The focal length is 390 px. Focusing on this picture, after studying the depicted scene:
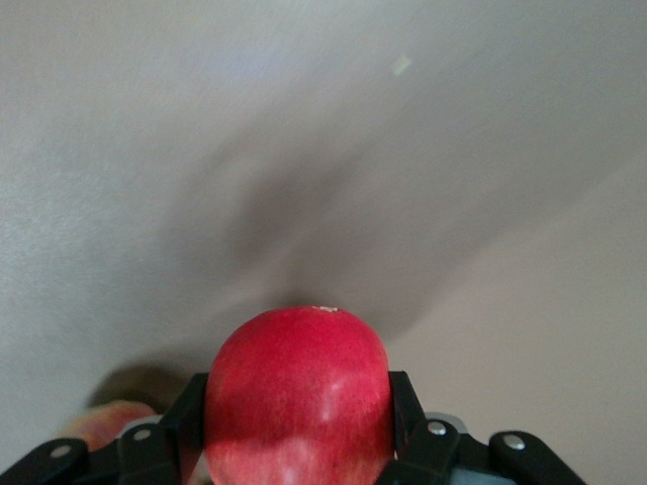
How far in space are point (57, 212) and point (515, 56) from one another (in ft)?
0.686

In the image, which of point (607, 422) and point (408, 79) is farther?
point (607, 422)

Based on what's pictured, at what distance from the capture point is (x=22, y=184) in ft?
0.527

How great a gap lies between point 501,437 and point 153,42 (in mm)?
177

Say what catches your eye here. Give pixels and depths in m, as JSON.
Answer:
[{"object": "round red fruit", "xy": [298, 394], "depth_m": 0.119}]

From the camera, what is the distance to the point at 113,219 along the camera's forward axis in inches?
6.76

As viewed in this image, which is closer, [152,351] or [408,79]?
[408,79]

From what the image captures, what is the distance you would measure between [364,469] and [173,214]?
127 mm

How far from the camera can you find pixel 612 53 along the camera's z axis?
6.82 inches

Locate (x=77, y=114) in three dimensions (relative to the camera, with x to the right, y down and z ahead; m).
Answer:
(-0.099, -0.051, 0.154)

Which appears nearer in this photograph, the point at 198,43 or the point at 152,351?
the point at 198,43

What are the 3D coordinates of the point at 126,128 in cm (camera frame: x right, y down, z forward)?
(-8.1, -4.7, 15.8)

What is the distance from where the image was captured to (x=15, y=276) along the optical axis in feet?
0.574

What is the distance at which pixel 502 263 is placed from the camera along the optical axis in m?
0.210

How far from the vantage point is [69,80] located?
0.487 feet

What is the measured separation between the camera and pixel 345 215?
186 millimetres

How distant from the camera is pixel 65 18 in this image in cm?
14.1

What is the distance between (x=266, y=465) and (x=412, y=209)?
0.127 m
